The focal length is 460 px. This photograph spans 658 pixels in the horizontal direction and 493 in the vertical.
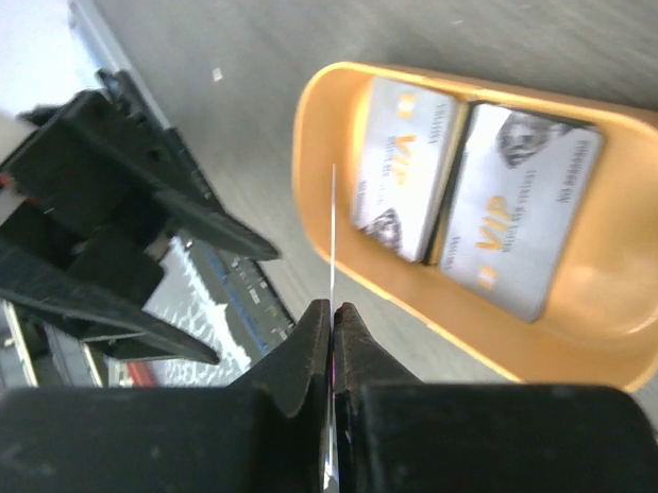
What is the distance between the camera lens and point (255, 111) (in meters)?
0.35

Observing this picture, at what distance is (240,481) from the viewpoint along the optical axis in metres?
0.03

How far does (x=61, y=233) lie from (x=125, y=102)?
0.35 meters

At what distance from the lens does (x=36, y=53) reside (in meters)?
0.68

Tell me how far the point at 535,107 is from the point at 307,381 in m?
0.15

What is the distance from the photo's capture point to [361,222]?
0.27 meters

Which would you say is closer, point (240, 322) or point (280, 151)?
point (280, 151)

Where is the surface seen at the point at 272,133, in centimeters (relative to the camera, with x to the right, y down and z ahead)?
(-4.1, -8.3, 34.1)

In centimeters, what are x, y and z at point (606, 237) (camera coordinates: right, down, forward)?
(10.7, -0.4, 17.4)

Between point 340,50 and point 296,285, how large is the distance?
0.578 feet

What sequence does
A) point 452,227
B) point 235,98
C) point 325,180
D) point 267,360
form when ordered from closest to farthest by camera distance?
point 267,360
point 452,227
point 325,180
point 235,98

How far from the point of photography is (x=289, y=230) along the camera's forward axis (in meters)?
0.35

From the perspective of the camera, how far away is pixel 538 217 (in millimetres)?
187

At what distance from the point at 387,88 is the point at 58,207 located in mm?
173

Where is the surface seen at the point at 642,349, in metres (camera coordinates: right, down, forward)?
(0.116, 0.038, 0.165)

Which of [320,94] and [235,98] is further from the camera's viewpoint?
[235,98]

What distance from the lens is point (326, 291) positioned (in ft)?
1.09

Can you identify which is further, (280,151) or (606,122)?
(280,151)

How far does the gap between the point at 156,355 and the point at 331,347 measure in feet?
0.54

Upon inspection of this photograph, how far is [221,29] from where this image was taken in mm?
365

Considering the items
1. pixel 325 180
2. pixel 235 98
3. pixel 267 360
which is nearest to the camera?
pixel 267 360

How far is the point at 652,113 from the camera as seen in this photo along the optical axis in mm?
145
